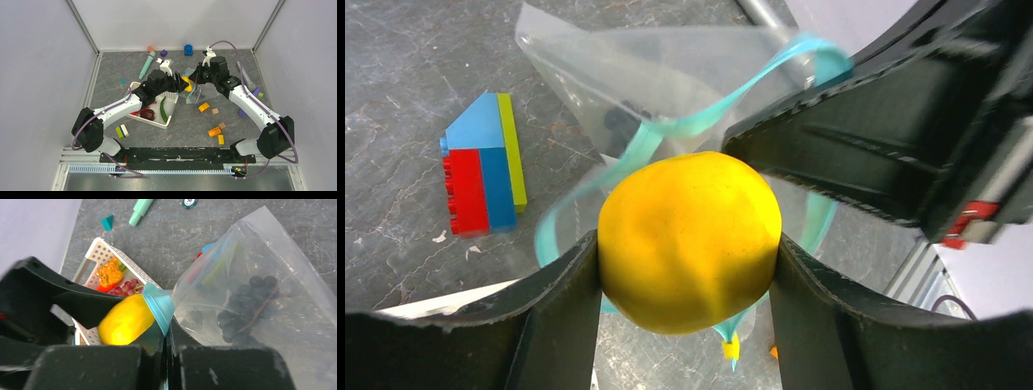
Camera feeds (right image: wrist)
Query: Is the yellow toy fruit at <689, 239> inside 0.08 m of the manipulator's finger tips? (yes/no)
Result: yes
